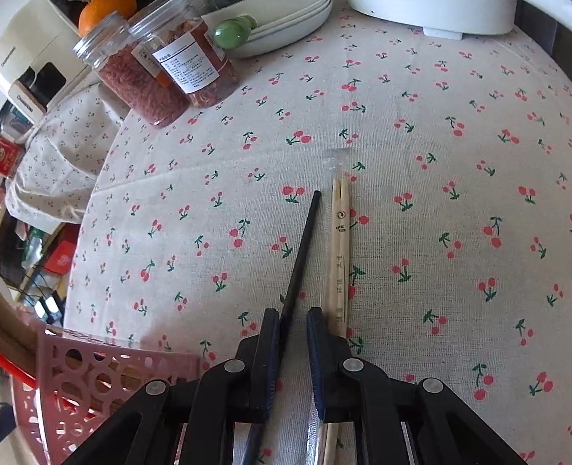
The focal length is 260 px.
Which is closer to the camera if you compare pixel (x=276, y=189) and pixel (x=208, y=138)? Looks like pixel (x=276, y=189).
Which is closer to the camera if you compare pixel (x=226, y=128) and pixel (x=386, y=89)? Looks like pixel (x=386, y=89).
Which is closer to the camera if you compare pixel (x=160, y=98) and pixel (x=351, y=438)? Looks like pixel (x=351, y=438).
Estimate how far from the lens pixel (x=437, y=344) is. It's roughly 0.10 m from the lens.
